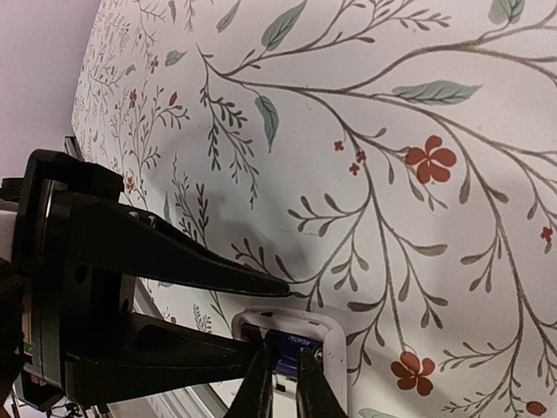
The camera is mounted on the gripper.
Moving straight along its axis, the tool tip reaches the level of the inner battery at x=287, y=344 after 1.1 centimeters.
